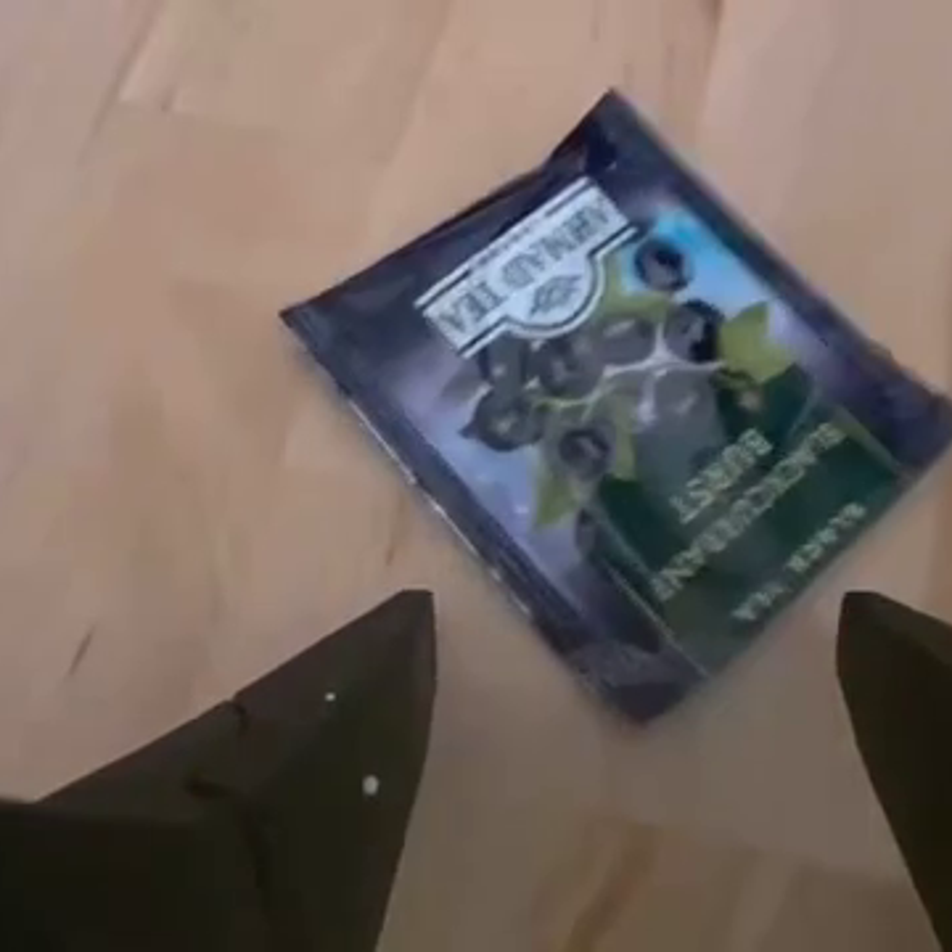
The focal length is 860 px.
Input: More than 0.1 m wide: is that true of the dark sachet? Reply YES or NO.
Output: NO
